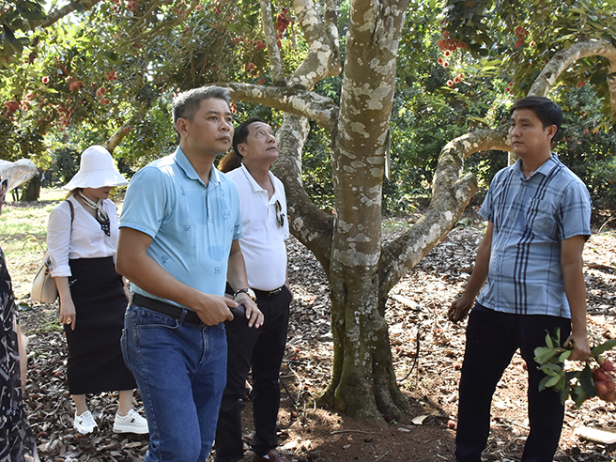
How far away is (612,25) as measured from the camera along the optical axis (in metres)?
3.61

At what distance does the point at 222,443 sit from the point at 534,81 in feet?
14.6

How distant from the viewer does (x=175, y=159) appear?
2357mm

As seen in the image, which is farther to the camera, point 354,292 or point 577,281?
point 354,292

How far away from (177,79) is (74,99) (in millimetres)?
1205

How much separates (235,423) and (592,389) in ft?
6.19

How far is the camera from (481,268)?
3.21 meters

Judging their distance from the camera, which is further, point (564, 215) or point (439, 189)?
point (439, 189)

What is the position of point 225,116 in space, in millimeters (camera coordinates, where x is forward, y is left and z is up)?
(2391, 376, 521)

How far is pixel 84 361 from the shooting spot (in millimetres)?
3607

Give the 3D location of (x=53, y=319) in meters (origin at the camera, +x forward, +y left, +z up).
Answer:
(6.30, 3.13, -1.09)

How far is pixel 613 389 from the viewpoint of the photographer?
2615mm

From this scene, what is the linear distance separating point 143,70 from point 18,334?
4.15 meters

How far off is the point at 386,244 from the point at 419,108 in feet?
39.3

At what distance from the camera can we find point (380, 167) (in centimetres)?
352

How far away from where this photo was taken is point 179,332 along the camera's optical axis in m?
2.20

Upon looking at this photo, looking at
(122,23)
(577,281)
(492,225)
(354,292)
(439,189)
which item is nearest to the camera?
(577,281)

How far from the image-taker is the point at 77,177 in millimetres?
3637

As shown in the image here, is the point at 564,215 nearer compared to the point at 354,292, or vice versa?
the point at 564,215

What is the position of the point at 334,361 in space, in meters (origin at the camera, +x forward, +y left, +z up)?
(3.96, -0.20, -0.98)

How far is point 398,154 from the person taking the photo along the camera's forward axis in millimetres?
15337

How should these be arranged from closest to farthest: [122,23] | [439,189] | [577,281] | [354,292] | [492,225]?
[577,281]
[492,225]
[354,292]
[439,189]
[122,23]

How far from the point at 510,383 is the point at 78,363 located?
3349mm
